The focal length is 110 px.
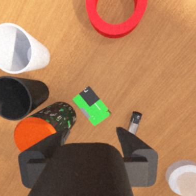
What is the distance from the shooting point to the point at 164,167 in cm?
29.0

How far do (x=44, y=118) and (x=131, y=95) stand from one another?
183 mm

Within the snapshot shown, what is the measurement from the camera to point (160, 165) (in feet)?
0.951

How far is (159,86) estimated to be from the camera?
0.251m

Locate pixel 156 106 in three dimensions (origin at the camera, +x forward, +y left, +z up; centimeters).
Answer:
(26.1, -13.4, -2.0)

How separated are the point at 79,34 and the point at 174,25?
19.1 centimetres

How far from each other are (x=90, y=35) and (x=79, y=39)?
0.075ft

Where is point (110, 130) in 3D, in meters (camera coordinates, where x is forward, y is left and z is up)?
(0.283, -0.031, -0.080)

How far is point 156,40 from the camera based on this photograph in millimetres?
233

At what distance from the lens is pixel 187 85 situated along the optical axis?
0.245 metres

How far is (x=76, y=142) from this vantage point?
0.298 meters

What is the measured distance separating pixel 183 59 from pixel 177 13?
9.0 centimetres

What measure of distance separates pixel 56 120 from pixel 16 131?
6.1 centimetres

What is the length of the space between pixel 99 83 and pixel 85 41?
95 mm

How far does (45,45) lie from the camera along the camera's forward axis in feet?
0.837

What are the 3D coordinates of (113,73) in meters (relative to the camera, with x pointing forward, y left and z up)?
(0.254, -0.034, 0.055)

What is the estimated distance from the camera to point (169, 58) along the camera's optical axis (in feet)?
0.779

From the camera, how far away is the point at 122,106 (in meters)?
0.267
